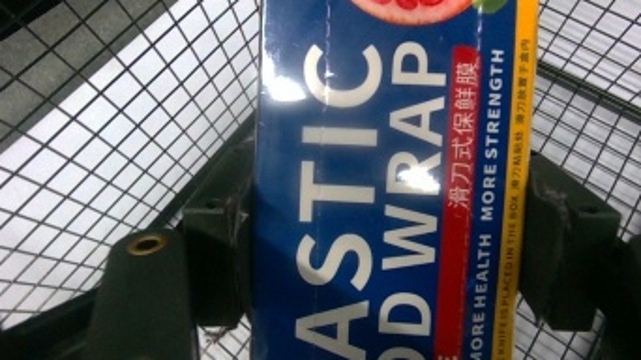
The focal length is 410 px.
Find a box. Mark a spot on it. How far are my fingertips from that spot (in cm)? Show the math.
Where the fingertips would meet: at (370, 175), depth ≈ 11.2 cm
Box: at (398, 40), depth ≈ 6.8 cm
Forward = object depth − fingertip depth = 6.8 − 11.2 = -4.4 cm
Right of the fingertips ≈ 0.1 cm
Down from the fingertips ≈ -2.5 cm
Distance = √(forward² + right² + down²) = √((-4.4)² + 0.1² + (-2.5)²) = 5.1 cm
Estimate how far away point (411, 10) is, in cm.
6.8
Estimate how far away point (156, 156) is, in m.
0.232
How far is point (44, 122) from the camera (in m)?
0.245
